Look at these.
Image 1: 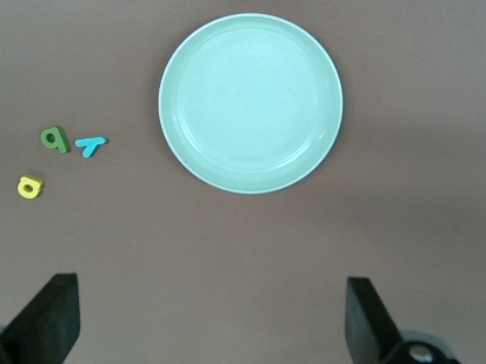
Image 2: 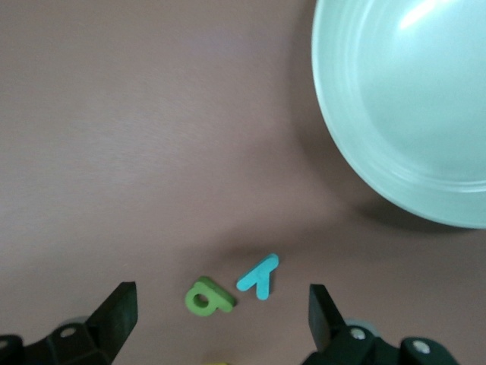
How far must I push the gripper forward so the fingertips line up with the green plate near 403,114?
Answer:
Around 2.2 cm
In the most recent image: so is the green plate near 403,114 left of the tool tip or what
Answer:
No
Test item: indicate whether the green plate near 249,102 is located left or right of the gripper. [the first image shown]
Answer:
Right
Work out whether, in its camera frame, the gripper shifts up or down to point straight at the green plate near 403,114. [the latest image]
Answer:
Up
